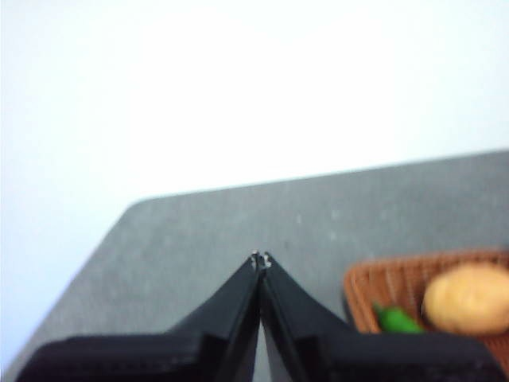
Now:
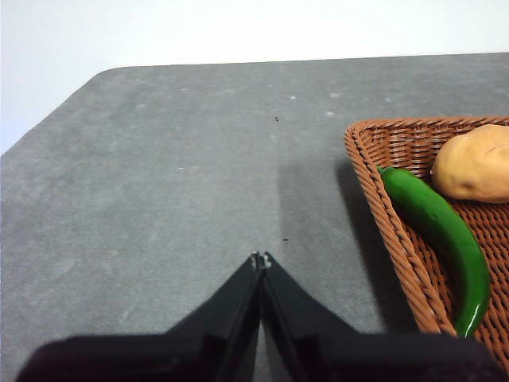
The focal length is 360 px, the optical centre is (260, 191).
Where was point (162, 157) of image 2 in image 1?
[189, 296]
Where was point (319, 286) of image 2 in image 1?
out of view
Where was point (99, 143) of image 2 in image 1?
[135, 285]
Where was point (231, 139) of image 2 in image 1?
hidden
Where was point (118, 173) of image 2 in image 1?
[152, 318]
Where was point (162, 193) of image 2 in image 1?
hidden
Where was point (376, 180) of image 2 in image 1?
hidden
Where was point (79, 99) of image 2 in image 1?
[114, 236]
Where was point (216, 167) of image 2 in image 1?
hidden
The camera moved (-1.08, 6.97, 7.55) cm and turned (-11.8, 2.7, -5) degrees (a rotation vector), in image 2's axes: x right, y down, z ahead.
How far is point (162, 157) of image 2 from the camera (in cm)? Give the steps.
Same point in image 1: (189, 296)
Lens distortion: small
With the camera's turn undone = (189, 296) rotated by (11.8, -2.7, 5) degrees = (169, 213)
Disparity in y = 213 - 157 = 56 px
Pixels from centre = 213 - 191 = 22 px
Depth = (focal length * move down - pixels from centre * move ahead) / disparity = (360 * 6.97 - 22 * 7.55) / 56 = (2509.2 - 166.1) / 56 = 2343.1 / 56 = 41.8 cm
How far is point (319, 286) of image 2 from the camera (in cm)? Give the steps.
Same point in image 1: out of view, so can't triangulate
Depth: about 26.3 cm
